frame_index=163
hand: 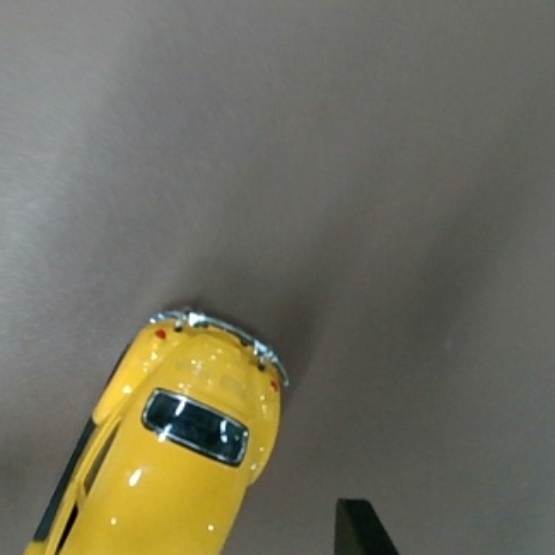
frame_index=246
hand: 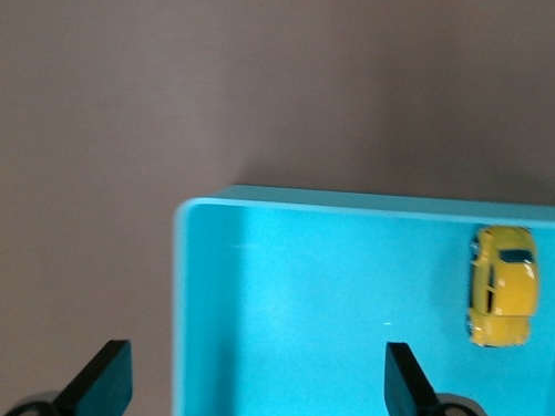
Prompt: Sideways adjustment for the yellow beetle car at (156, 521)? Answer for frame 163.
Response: right 4 mm

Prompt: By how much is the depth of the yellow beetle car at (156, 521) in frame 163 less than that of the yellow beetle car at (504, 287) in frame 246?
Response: 166 mm

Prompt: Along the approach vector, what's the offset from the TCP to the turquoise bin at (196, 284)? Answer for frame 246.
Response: 112 mm

